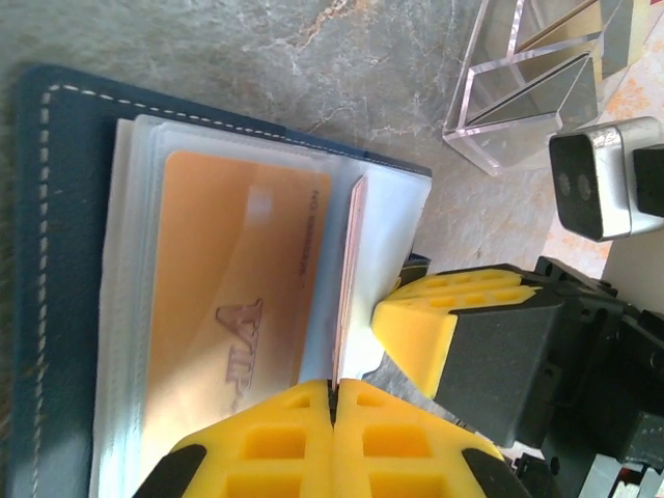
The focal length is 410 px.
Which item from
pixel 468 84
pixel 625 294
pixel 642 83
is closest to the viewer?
pixel 625 294

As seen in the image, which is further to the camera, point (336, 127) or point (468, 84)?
point (468, 84)

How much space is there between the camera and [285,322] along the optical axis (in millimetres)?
120

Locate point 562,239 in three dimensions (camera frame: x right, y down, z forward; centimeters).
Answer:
(36.3, -1.7, 62.4)

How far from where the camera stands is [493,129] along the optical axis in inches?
7.28

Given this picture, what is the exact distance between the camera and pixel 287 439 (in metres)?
0.071

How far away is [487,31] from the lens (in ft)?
0.627

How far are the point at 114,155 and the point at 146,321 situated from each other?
0.033 m

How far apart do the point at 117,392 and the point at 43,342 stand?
0.058 ft

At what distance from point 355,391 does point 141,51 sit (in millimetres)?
78

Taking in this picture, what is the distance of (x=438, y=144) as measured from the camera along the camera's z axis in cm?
19.5

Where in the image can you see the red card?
(347, 280)

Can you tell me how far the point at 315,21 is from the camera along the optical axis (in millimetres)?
109

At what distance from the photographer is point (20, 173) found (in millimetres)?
66

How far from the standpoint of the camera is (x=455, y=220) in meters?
0.250

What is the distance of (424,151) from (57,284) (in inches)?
6.11

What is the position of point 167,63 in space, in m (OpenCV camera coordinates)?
(-0.032, -0.037, 0.081)

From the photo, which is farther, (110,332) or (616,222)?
(616,222)
